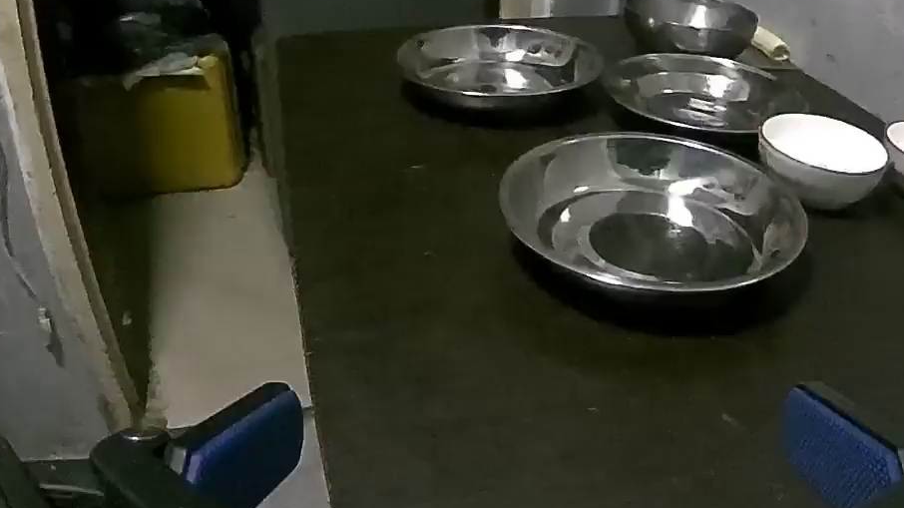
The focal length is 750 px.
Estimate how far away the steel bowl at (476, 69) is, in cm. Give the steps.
Physical size ~ 15.4 cm
Edge pixels: (399, 65), (599, 71)
Apparent size = sqrt((599 - 399)**2 + (71 - 65)**2) = 200 px
Distance from the camera = focal length * physical size / apparent size = 750 * 15.4 / 200 = 57.8 cm
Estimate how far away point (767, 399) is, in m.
0.305
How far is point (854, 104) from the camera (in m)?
0.617
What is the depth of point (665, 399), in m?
0.303
